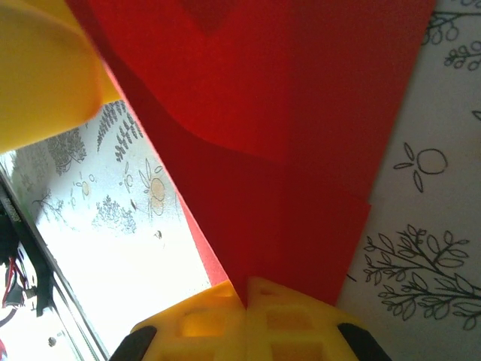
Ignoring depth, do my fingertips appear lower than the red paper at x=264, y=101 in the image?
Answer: Yes
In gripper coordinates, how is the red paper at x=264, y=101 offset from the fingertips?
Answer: 0.5 centimetres to the right / 5.7 centimetres up / 1.2 centimetres forward
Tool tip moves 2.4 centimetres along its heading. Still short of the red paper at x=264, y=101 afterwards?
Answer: No
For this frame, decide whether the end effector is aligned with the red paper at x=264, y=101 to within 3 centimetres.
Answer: No
